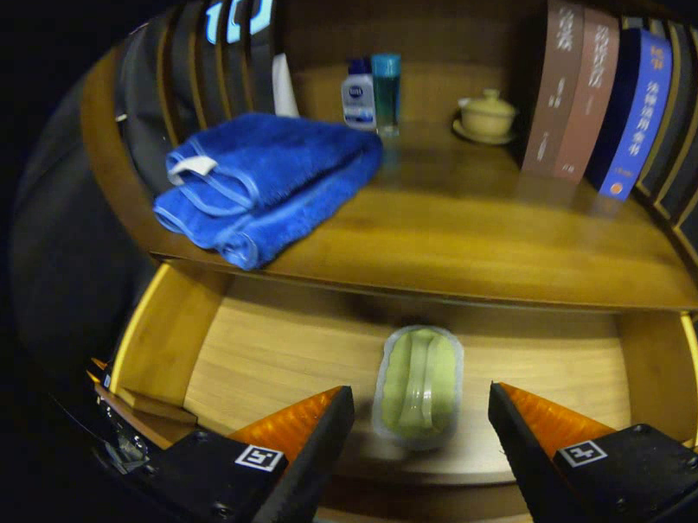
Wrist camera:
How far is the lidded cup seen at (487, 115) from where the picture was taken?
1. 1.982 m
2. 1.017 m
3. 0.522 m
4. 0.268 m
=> 4
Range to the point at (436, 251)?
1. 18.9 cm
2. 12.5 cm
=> 1
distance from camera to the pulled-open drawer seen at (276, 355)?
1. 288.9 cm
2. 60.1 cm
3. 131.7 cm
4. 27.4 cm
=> 4
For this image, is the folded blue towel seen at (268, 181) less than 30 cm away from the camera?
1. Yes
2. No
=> 1
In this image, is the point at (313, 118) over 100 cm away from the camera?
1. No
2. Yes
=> 1
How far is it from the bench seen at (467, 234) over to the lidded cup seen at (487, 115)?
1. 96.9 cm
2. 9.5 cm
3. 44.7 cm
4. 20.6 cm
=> 4
